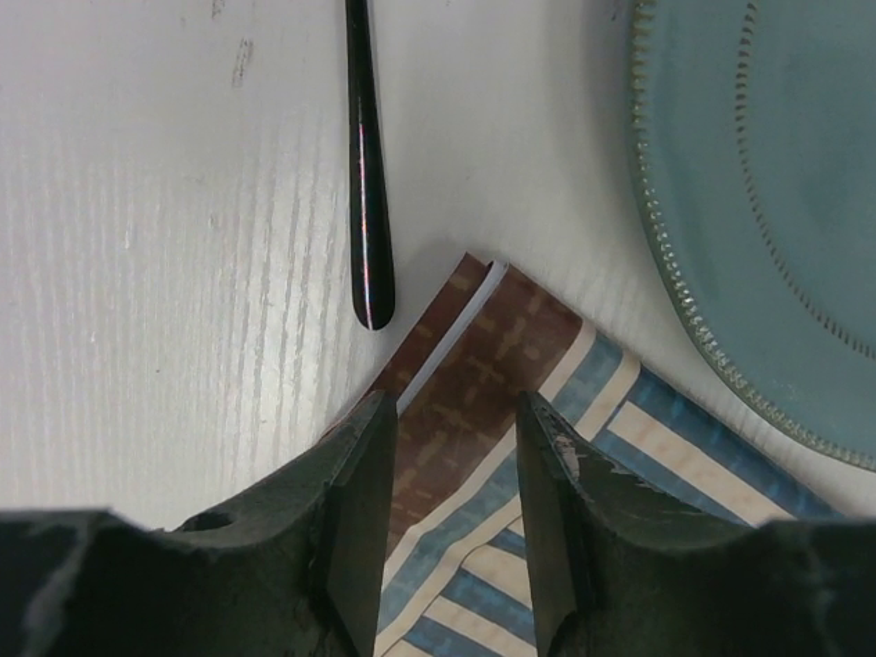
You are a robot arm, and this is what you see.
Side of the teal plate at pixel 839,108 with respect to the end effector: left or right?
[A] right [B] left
A
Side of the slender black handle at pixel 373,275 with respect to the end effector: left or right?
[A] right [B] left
B
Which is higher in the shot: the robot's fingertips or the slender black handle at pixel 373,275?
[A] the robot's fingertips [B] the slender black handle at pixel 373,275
B
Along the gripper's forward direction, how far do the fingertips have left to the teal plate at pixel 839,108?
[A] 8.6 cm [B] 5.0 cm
B
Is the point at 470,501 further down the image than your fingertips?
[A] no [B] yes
B
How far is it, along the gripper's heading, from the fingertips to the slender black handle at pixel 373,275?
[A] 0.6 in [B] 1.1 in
B
